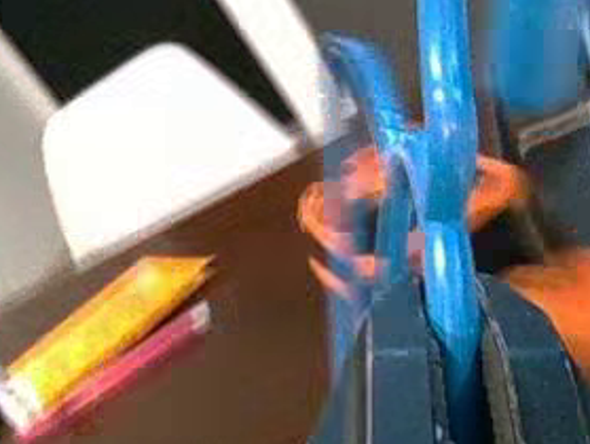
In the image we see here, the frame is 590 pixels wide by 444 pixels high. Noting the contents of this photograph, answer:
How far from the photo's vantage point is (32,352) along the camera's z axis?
0.630m

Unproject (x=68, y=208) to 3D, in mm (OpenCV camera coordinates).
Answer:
(-303, -22, 1182)

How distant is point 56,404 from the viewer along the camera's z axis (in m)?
0.526

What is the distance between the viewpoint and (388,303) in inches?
3.74

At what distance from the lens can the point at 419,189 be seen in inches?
3.92

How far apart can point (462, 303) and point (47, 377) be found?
51.0cm

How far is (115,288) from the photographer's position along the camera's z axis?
25.38 inches

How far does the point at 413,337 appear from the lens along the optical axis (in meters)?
0.088

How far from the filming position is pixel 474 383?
0.284ft

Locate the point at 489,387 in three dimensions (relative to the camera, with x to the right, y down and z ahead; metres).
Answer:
(0.019, 0.016, 0.082)

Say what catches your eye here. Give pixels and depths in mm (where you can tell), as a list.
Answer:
- yellow packet (98, 320): 601 mm
- blue wire (438, 261)

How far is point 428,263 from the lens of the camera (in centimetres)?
9.3
